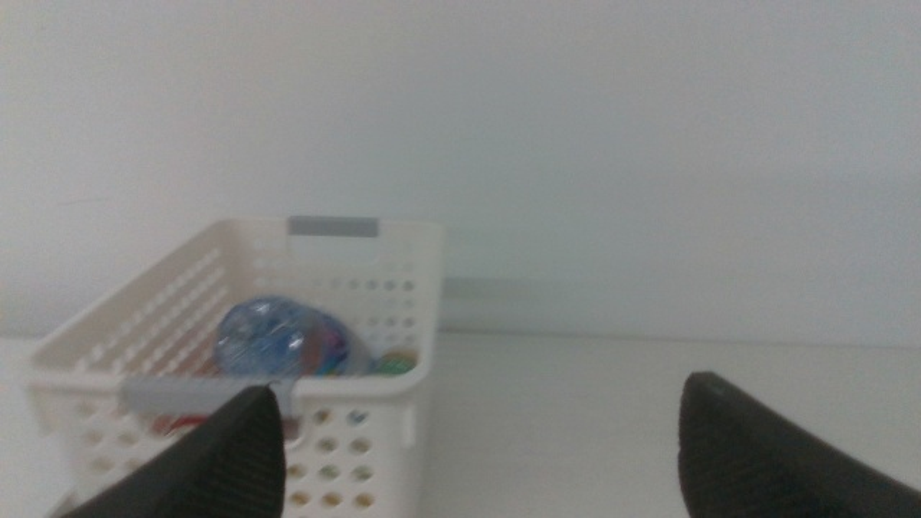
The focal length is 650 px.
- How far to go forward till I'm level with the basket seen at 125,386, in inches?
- roughly 4.9 inches
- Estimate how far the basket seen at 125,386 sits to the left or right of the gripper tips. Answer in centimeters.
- 13.7 centimeters to the left
